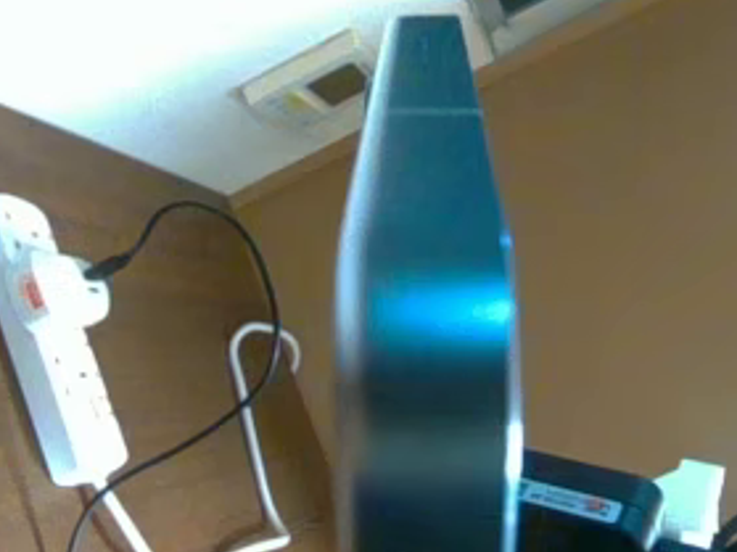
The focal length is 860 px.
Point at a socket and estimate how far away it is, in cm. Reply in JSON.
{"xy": [46, 299], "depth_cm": 55.2}
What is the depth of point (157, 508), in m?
0.657
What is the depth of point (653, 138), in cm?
90.0
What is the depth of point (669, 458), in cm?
87.3
